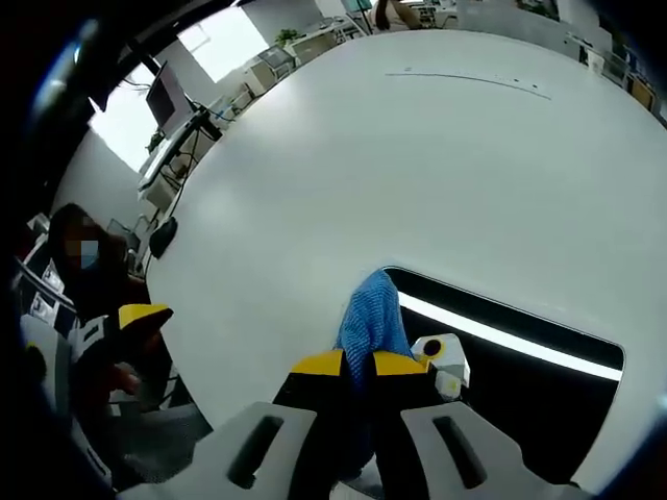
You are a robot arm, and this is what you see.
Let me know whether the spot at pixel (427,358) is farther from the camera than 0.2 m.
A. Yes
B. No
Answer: B
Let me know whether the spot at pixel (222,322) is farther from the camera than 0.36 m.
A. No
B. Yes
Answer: A
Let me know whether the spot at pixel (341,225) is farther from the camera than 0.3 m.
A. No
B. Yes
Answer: A
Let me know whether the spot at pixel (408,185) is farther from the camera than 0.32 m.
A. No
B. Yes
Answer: A
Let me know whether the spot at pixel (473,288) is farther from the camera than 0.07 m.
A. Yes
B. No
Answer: A
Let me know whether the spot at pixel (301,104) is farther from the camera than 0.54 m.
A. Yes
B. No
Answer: B
